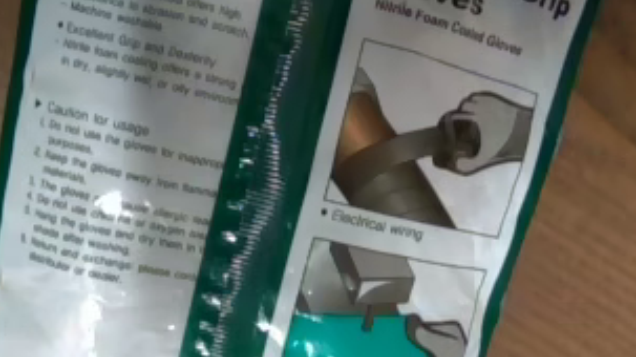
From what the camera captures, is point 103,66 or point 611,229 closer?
point 103,66

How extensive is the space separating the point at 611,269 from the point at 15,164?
163 mm

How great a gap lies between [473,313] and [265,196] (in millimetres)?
62

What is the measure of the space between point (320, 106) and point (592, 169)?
0.274ft

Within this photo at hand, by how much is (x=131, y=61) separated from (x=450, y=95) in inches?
2.97

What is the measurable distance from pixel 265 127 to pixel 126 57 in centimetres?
3.5

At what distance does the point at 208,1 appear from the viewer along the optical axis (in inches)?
6.20

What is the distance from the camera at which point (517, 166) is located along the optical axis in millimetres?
174

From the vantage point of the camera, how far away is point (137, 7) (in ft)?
0.517

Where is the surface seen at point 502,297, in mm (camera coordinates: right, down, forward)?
(51, 33, 189)

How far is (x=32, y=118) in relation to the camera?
6.24 inches

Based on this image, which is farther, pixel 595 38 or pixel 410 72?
pixel 595 38

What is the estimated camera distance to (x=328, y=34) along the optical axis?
15.9 centimetres

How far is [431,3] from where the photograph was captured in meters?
0.164

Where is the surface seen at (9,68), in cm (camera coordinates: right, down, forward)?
(-7.6, -2.7, 16.7)

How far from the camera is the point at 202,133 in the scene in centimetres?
15.9

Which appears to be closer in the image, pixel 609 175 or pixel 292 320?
pixel 292 320

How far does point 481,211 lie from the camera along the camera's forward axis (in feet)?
0.564

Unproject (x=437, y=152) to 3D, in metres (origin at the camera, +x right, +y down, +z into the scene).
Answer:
(0.029, -0.006, 0.167)

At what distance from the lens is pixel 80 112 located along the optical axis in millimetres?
157
